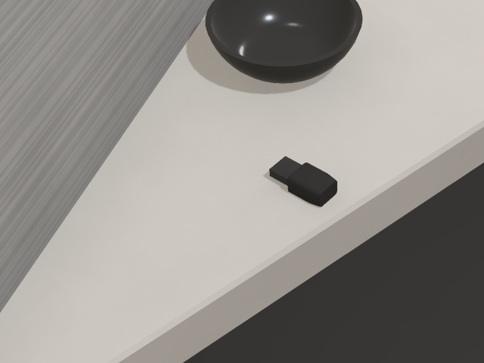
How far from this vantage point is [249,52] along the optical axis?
2.102ft

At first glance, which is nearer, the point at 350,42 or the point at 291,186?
the point at 291,186

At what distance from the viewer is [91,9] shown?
538 millimetres

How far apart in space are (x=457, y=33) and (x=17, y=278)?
275mm

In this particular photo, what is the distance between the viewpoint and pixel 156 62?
62.2cm

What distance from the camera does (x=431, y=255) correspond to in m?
1.697

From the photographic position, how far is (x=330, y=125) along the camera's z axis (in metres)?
0.601

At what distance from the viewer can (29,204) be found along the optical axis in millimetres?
524

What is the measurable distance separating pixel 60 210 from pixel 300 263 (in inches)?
4.40

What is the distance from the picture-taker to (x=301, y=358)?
1.574 meters

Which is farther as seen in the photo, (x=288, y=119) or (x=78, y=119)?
(x=288, y=119)

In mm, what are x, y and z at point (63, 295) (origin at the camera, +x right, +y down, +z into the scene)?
(-77, 49, 526)

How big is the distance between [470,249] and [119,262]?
122.2 centimetres

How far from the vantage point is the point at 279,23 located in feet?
2.149

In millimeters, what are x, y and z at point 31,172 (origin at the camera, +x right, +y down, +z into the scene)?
(-90, -4, 518)

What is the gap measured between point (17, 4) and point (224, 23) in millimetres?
183
